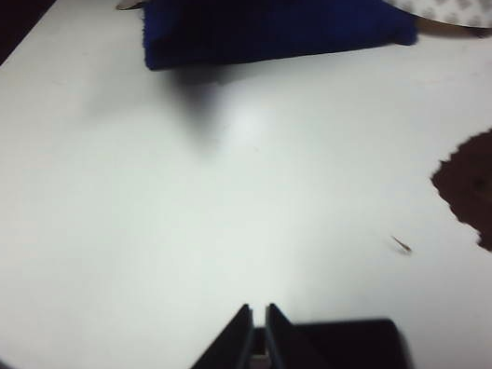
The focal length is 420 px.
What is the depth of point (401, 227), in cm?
18.9
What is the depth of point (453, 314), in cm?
16.0
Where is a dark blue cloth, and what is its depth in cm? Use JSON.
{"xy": [197, 21], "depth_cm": 34.5}
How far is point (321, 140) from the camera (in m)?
0.235
